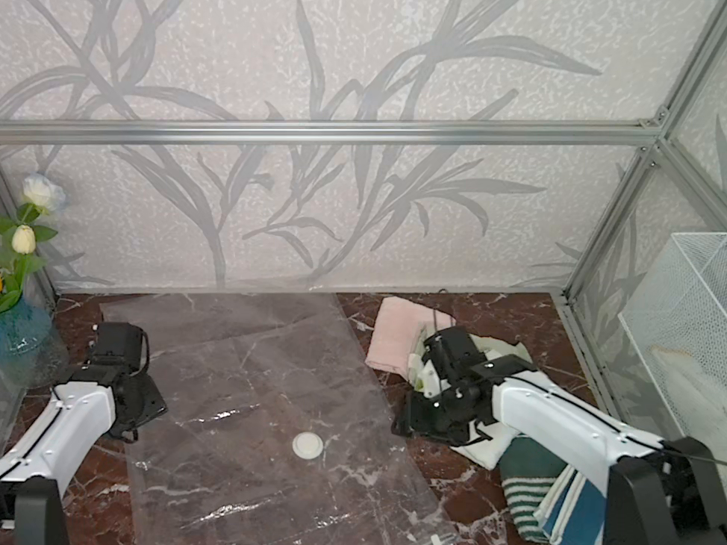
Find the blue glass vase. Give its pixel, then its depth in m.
(22, 340), 0.989 m
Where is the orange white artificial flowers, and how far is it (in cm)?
(4, 246), 92.9 cm
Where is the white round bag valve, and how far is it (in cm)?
(307, 445), 97.3 cm
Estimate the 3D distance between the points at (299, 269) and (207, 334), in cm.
25.5
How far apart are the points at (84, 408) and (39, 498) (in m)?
0.152
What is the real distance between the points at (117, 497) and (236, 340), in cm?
39.0
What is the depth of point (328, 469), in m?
0.963
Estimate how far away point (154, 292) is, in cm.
125.4
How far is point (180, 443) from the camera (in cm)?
99.8
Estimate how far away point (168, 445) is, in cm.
99.6
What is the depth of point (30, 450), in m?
0.511
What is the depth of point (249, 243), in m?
1.179
